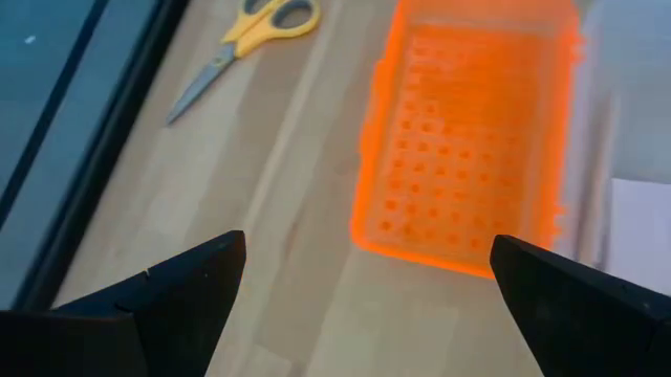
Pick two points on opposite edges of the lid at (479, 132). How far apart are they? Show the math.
Physical size: about 14.3 cm
Edge pixels: (365, 119), (563, 143)
Size in the image = sqrt((563 - 365)^2 + (143 - 119)^2) = 199 px
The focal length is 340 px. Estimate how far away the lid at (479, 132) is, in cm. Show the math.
Depth = focal length * physical size / size in the image = 340 * 14.3 / 199 = 24.4 cm
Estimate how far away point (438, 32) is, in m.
0.291
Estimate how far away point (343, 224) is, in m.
0.279
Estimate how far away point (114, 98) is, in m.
0.325
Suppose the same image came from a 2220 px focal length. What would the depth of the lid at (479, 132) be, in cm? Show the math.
Depth = focal length * physical size / size in the image = 2220 * 14.3 / 199 = 159.5 cm
